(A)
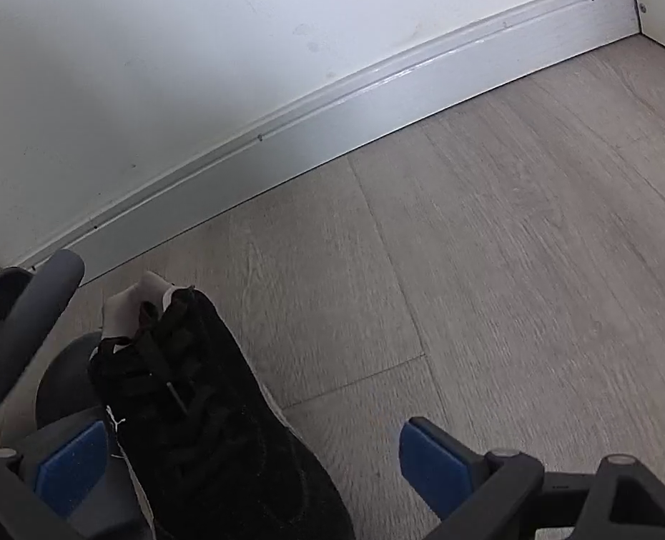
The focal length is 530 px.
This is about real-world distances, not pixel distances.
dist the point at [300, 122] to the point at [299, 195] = 72 millimetres.
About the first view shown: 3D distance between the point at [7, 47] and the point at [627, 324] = 519 millimetres.
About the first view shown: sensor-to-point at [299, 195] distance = 498 millimetres.
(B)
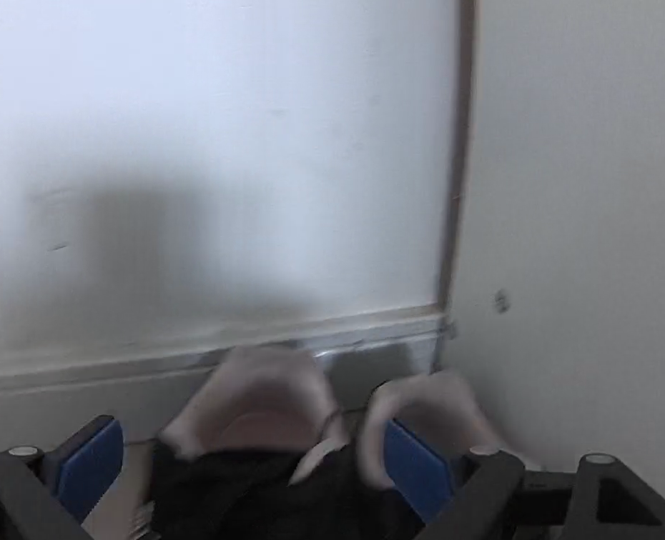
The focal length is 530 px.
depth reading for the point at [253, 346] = 270 millimetres.
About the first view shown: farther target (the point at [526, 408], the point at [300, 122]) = The point at [300, 122].
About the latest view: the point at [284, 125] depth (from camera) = 239 millimetres.
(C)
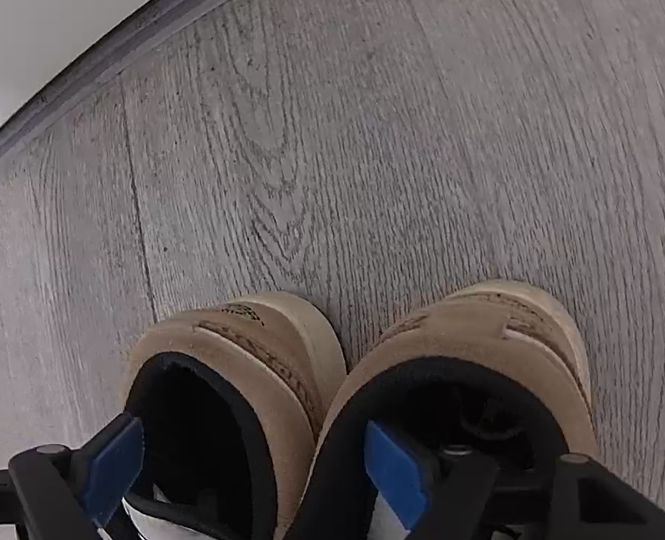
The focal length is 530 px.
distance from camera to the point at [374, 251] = 242 millimetres.
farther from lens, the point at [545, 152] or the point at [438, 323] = The point at [545, 152].
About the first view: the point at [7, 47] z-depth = 370 millimetres.
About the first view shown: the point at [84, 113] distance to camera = 424 millimetres.
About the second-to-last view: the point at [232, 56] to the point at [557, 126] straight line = 138 millimetres.
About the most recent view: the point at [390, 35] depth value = 238 millimetres.
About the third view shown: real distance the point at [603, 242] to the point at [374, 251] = 102 millimetres.
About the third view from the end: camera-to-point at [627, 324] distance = 289 millimetres.
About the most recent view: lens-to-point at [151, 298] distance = 306 millimetres.
